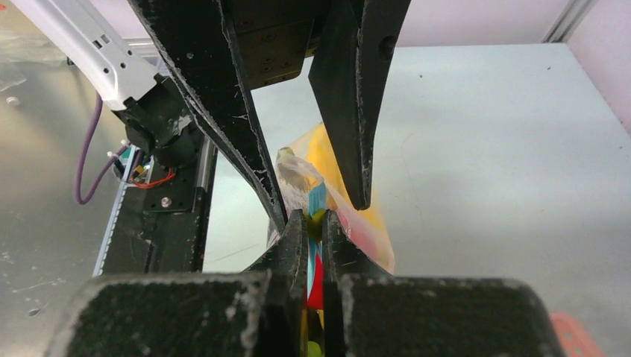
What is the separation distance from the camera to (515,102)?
58.3 centimetres

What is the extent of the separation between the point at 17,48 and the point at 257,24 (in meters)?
0.81

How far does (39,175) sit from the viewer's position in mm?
504

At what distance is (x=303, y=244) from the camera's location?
0.338 feet

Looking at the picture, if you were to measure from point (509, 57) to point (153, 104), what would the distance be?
666 millimetres

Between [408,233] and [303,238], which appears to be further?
[408,233]

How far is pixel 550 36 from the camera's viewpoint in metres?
0.70

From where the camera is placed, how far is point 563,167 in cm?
51.0

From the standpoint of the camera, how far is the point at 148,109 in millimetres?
389

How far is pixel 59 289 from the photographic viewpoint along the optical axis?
1.354ft

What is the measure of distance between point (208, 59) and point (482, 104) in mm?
597

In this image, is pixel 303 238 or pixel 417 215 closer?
pixel 303 238

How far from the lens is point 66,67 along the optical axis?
632mm

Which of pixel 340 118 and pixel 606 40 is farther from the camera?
pixel 606 40

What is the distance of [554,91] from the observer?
23.51 inches

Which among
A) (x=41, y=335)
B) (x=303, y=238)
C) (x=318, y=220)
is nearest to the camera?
(x=303, y=238)

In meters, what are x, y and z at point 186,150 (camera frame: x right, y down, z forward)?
(-0.193, -0.043, 0.482)

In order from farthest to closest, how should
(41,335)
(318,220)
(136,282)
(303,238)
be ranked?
(41,335) > (318,220) > (303,238) > (136,282)

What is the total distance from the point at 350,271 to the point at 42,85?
0.77 meters

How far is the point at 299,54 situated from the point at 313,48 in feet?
0.04

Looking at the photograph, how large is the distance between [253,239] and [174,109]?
0.662ft

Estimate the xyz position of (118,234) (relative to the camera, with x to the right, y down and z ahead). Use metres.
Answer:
(-0.276, 0.079, 0.449)

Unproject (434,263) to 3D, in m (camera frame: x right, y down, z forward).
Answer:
(0.161, 0.115, 0.431)
